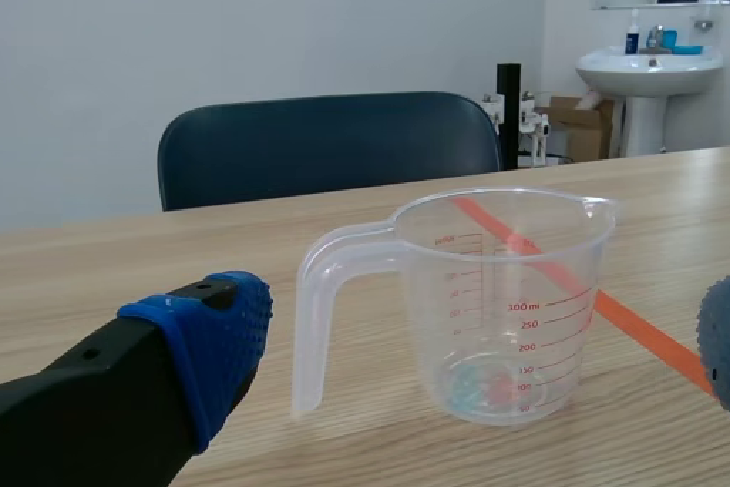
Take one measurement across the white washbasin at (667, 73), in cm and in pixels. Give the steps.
Physical size: about 52.6 cm
Edge pixels: (578, 71), (716, 75)
Size in the image = sqrt((716 - 578)^2 + (75 - 71)^2) = 138 px
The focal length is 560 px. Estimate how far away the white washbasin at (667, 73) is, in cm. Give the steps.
Depth = focal length * physical size / size in the image = 560 * 52.6 / 138 = 213.4 cm
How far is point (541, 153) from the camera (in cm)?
209.1
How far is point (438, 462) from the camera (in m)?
0.233
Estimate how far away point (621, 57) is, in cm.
233.6
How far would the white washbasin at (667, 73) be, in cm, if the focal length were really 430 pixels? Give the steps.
Depth = focal length * physical size / size in the image = 430 * 52.6 / 138 = 163.9 cm
